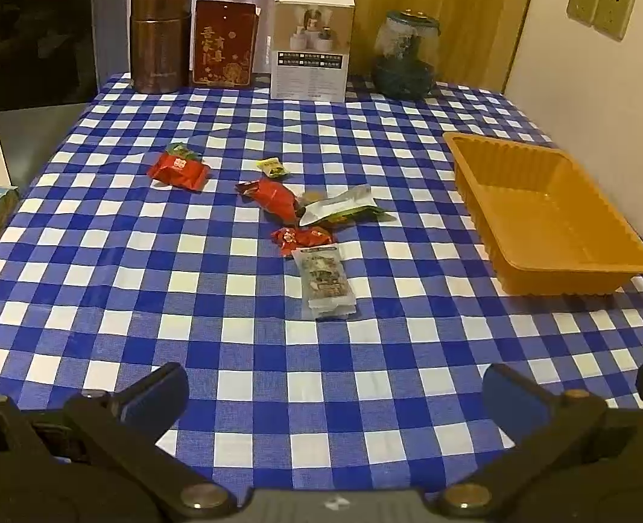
the small yellow candy near (x=272, y=168) vs the brown canister near (x=160, y=37), which is further away
Answer:
brown canister
Now determine: the red box near (x=224, y=44) or the silver-green pouch near (x=341, y=206), which is farther from the camera?
Answer:
red box
Say how far the brown canister near (x=160, y=37) is from the empty orange tray near (x=633, y=255). I need it in m. Number only.
Answer:
0.784
what is distance of the white box near (x=310, y=47) to the camera
I need it in m. Number only.
Answer:
0.701
how far away is the surface at (x=292, y=437) from the camera in this shot
I need it in m. Number only.
Answer:
0.310
Determine whether the small red packet near (x=302, y=238) is positioned farther from the camera than the surface at (x=192, y=357). Return a boolean.
Answer:
true
How far apart are the small red packet near (x=302, y=238) and the small yellow candy near (x=272, y=168) in real space, point to point in m? Number only.
Answer:
0.152
